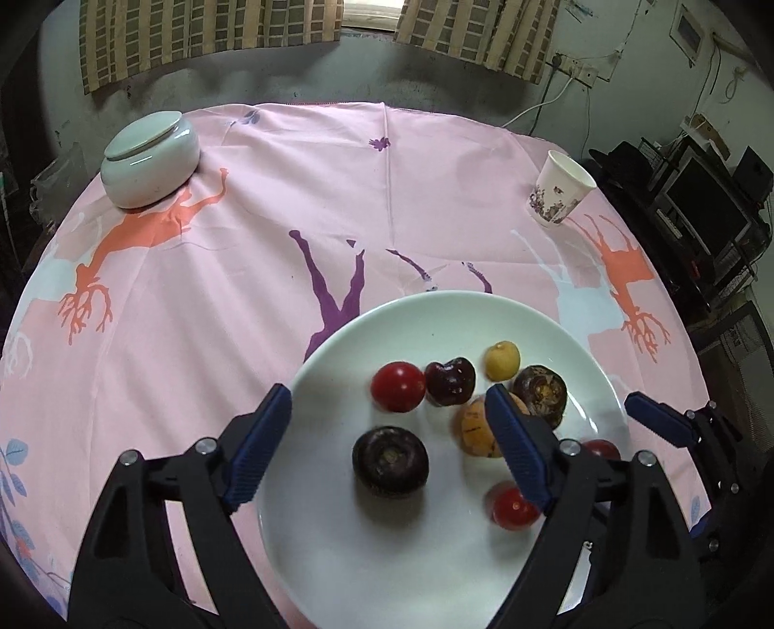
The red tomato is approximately 3.2 centimetres in width.
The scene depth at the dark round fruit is 14.1 centimetres.
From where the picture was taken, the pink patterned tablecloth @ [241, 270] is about 22.1 centimetres away.
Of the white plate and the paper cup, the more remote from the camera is the paper cup.
